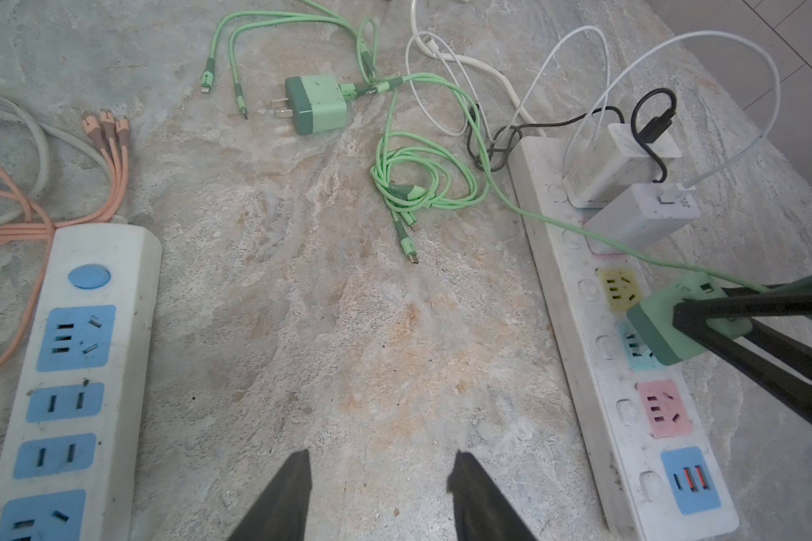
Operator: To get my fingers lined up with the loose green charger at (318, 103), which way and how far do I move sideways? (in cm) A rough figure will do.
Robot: The lateral move that lines the hand up with the loose green charger at (318, 103) is 5 cm to the left.
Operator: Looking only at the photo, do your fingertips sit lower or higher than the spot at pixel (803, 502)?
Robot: The fingertips are higher in the photo.
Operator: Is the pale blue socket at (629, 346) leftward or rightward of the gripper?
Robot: Measured against the claw, the pale blue socket at (629, 346) lies right.
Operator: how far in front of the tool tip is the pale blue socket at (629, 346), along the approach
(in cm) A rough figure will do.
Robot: Along the gripper's pointing direction, the pale blue socket at (629, 346) lies ahead of the fingertips by 14 cm.
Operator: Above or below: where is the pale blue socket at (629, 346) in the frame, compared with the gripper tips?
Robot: In the frame, the pale blue socket at (629, 346) is above the gripper tips.
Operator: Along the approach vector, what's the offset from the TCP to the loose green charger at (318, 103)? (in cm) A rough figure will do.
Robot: Ignoring sideways offset, the loose green charger at (318, 103) is ahead of the fingertips along the approach axis by 26 cm.
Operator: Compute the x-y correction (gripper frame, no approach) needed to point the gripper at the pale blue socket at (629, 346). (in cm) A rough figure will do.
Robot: The in-plane displacement from the gripper axis to the pale blue socket at (629, 346) amounts to 19 cm to the right and 7 cm down.
